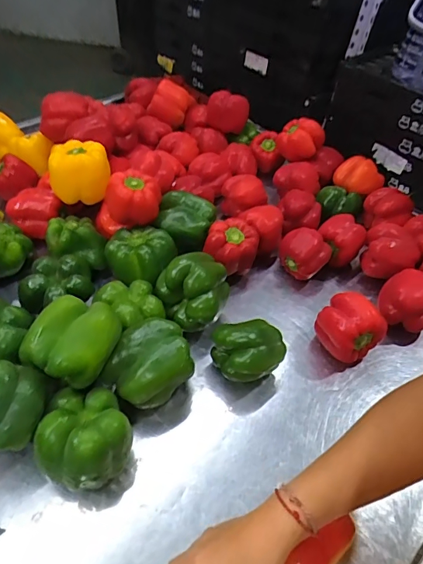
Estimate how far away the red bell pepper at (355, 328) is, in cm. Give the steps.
Endpoints: (325, 350), (373, 303)
Physical size ≈ 9.6 cm
Size in the image = sqrt((373 - 325)^2 + (350 - 303)^2) = 67 px
Focal length ≈ 430 px
Depth = focal length * physical size / size in the image = 430 * 9.6 / 67 = 61.6 cm
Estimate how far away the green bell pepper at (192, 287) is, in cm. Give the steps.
Endpoints: (220, 263), (170, 318)
Physical size ≈ 11.0 cm
Size in the image = sqrt((220 - 170)^2 + (318 - 263)^2) = 74 px
Depth = focal length * physical size / size in the image = 430 * 11.0 / 74 = 63.9 cm
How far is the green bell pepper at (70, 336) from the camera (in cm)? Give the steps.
Endpoints: (103, 302), (63, 381)
Physical size ≈ 10.1 cm
Size in the image = sqrt((103 - 63)^2 + (381 - 302)^2) = 89 px
Depth = focal length * physical size / size in the image = 430 * 10.1 / 89 = 48.8 cm
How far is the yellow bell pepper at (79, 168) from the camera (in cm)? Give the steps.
Endpoints: (75, 139), (75, 204)
Physical size ≈ 10.9 cm
Size in the image = 204 - 139 = 65 px
Depth = focal length * physical size / size in the image = 430 * 10.9 / 65 = 72.1 cm
